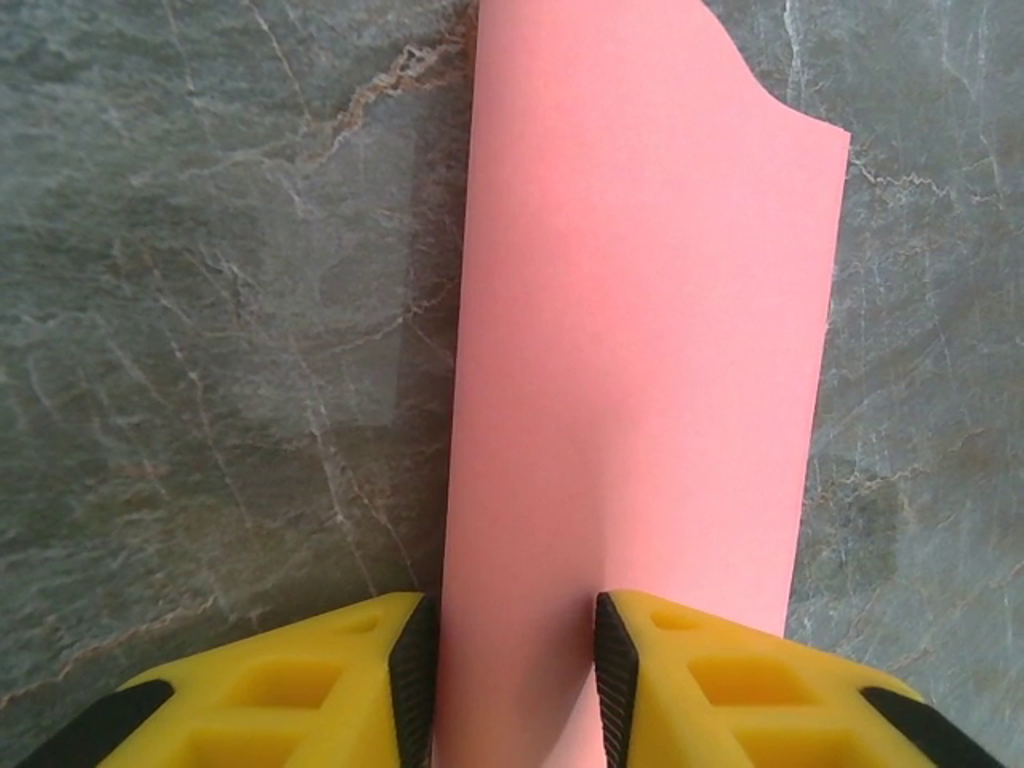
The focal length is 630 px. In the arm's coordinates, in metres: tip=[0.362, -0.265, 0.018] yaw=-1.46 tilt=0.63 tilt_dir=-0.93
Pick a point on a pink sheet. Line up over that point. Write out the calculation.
Pink sheet: at (652, 215)
Spot straight below the gripper: (512, 618)
Error right in the image ≈ 0.026 m
Error up in the image ≈ 0.059 m
Image right, in the arm's axes = (cos(yaw), sin(yaw)) = (cos(-1.46), sin(-1.46)) = (0.111, -0.994)
Image up, in the arm's axes = (-sin(yaw), cos(yaw)) = (0.994, 0.111)
Move = error right × image right + error up × image up = 0.026 × (0.111, -0.994) + 0.059 × (0.994, 0.111) = (0.062, -0.019) m
New position = tip + move = (0.362, -0.265) + (0.062, -0.019) = (0.424, -0.284) m
Length of the move = √(0.062² + (-0.019)²) = 0.065 m
Lined up before moving (within 0.02 m)? 0.065 ≥ 0.02, so no
